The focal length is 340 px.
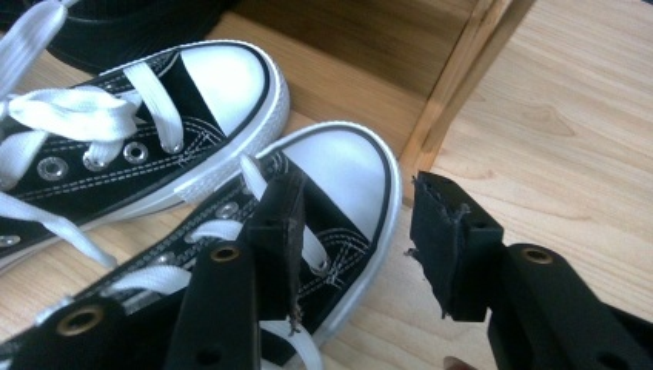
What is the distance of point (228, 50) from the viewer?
185 millimetres

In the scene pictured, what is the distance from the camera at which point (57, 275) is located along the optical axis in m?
0.174

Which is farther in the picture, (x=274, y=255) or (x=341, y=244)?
(x=341, y=244)

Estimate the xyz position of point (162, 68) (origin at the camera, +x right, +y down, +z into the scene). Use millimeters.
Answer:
(-85, -60, 173)

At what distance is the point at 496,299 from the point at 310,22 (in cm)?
24.5

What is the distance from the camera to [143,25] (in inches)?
7.72

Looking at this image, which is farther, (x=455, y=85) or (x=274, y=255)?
(x=455, y=85)

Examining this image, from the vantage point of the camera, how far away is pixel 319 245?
13.6 cm

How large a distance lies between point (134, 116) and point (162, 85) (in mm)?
21

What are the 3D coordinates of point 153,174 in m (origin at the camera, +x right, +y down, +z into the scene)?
(-0.083, -0.005, 0.161)

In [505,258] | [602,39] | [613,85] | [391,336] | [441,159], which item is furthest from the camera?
[602,39]

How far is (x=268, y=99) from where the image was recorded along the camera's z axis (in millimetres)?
181

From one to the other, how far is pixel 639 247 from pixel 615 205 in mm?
28

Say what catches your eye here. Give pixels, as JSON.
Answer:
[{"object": "white toe cap", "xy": [339, 165]}]

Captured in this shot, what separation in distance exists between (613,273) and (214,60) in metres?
0.260

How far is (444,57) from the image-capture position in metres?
0.252

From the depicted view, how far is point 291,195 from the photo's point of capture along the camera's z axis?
8.9 cm

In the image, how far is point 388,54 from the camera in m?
0.250
